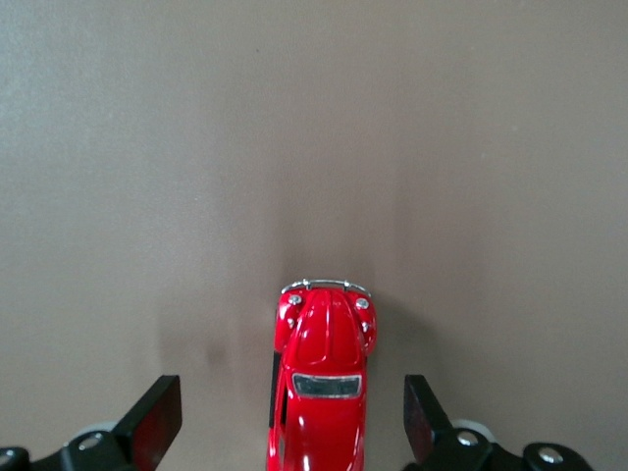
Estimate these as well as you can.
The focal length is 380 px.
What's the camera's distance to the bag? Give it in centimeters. No bag in this image
If you measured straight from the red beetle toy located at (322, 381) to pixel (208, 309) with a ruler, what would you get? Give it in centimeters. 7
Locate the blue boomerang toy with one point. No blue boomerang toy in view
